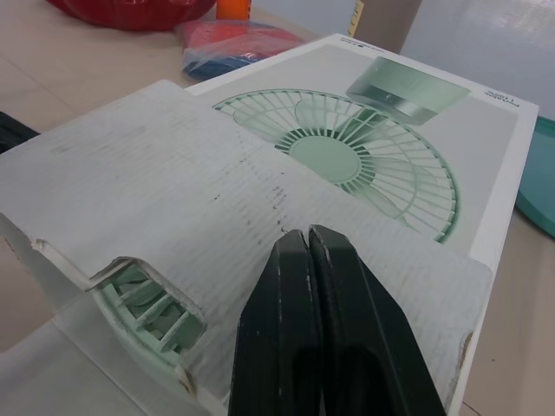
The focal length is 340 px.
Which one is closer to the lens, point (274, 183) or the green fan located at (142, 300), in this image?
The green fan located at (142, 300).

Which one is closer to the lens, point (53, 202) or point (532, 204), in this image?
Point (53, 202).

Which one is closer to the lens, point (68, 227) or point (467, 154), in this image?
Point (68, 227).

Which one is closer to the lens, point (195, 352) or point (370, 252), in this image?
Point (195, 352).

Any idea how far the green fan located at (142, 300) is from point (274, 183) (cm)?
5.7 cm.

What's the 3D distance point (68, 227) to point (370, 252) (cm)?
8.9 cm.

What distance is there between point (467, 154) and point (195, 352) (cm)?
14.1 cm.

